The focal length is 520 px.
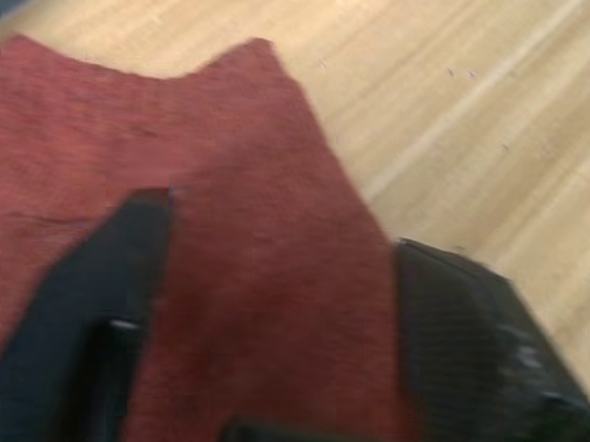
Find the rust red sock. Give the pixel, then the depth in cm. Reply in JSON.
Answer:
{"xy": [240, 220], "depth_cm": 12.2}

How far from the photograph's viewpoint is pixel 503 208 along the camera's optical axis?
137 millimetres

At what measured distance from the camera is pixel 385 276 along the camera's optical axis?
121 millimetres

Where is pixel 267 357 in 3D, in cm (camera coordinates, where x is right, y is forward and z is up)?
(-0.5, 9.6, -2.5)

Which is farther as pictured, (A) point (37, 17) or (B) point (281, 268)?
(A) point (37, 17)

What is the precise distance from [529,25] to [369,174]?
2.91 inches

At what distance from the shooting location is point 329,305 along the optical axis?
0.113 meters

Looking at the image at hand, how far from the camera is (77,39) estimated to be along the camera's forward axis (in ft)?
0.528

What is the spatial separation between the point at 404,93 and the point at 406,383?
9.1cm

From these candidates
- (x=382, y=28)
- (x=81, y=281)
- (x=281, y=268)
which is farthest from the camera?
(x=382, y=28)

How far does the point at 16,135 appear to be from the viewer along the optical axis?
13.5 cm

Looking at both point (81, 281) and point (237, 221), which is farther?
point (237, 221)

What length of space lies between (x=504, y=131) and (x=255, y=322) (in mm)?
89

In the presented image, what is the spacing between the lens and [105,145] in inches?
5.33

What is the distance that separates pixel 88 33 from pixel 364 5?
91mm

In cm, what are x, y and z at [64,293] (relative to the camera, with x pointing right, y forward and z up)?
(-3.0, 6.4, -0.9)

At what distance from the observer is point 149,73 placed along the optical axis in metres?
0.155

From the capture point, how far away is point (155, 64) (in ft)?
0.514
